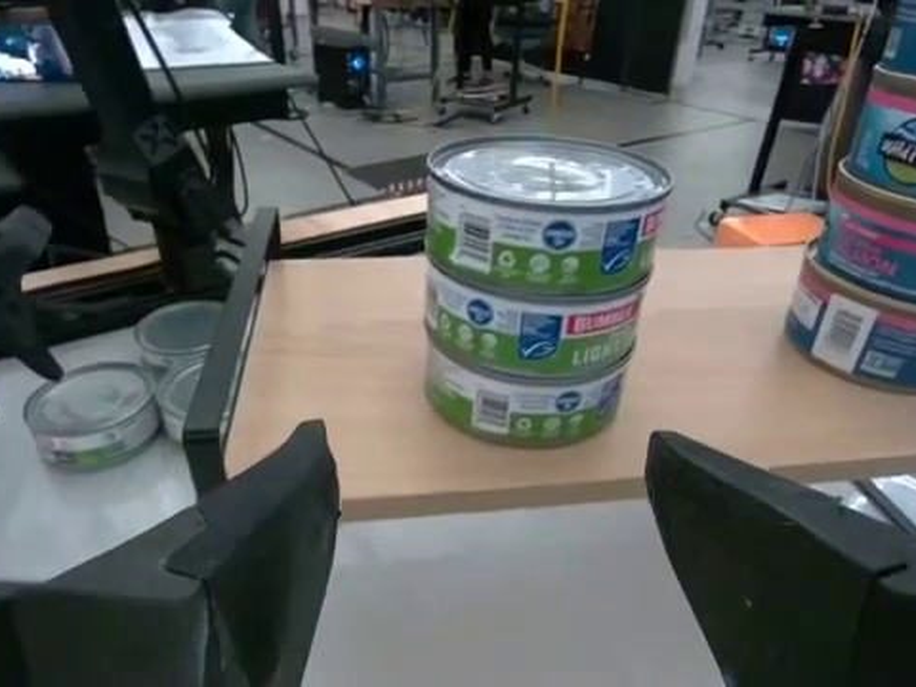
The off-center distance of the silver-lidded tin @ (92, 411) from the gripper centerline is twenty-six centimetres left.
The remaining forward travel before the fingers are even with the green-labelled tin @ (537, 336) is ten centimetres.
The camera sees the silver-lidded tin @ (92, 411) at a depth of forty-three centimetres.
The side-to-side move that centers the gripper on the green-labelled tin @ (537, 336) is two centimetres right.
